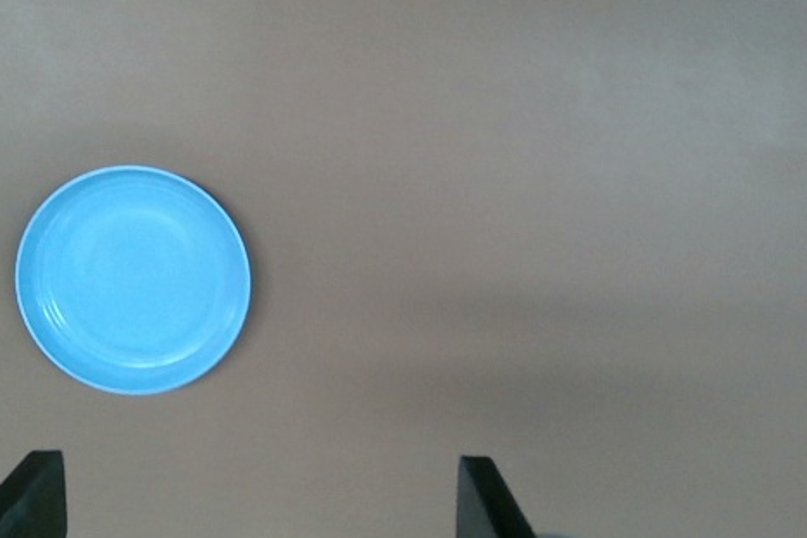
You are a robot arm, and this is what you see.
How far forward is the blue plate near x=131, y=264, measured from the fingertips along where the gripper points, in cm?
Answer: 41.9 cm
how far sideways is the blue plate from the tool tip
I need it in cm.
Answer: left 14.1 cm
